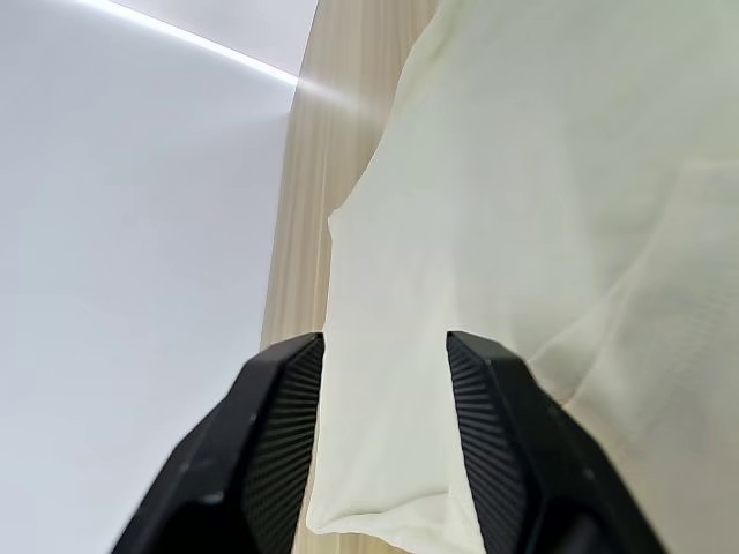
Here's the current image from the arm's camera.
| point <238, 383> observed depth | 6.8cm |
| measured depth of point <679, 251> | 9.9cm |
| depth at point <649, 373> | 10.0cm |
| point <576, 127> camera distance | 13.7cm |
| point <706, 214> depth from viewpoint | 9.5cm |
